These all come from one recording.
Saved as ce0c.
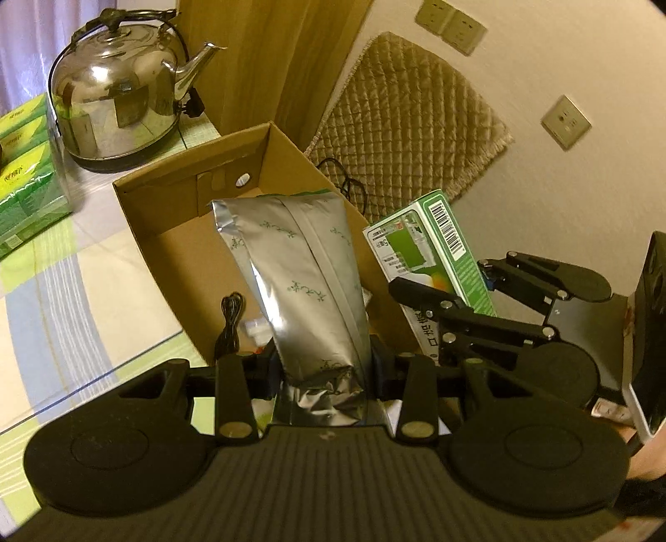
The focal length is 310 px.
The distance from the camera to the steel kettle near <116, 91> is twenty-nine centimetres.
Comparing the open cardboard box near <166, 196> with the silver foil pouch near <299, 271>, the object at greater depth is the open cardboard box.
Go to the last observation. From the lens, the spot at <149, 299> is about thirty-three centimetres away.
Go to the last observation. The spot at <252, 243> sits eleven centimetres from the camera.
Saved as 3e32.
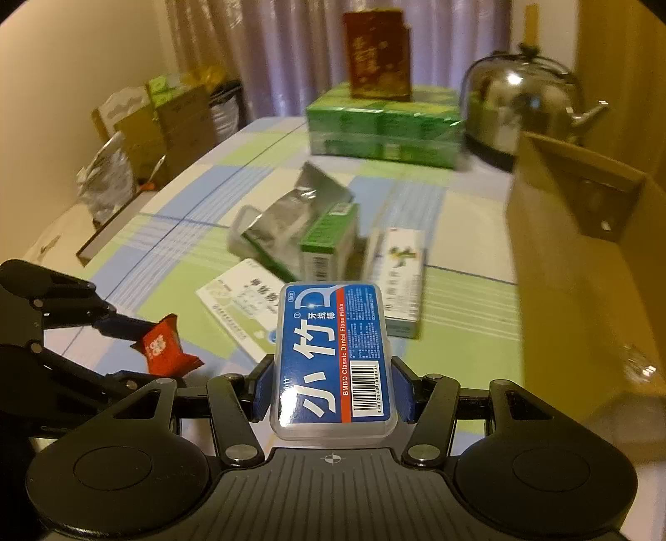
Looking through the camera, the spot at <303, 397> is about eleven centimetres away.
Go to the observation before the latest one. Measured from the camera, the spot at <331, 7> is fifty-four centimetres away.
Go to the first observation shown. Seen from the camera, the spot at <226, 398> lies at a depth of seven centimetres.
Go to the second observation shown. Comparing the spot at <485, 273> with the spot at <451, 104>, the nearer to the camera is the spot at <485, 273>.
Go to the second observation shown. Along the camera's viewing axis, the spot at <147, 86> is one hundred six centimetres out.
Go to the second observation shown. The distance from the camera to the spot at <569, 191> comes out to thirty centimetres.
